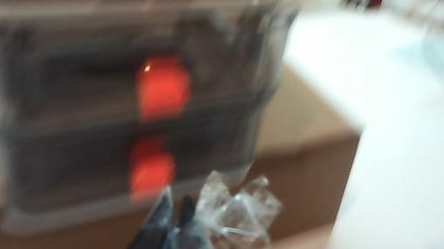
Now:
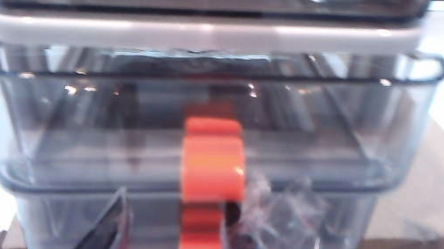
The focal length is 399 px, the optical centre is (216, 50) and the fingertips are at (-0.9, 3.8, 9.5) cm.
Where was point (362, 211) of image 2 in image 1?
[253, 126]
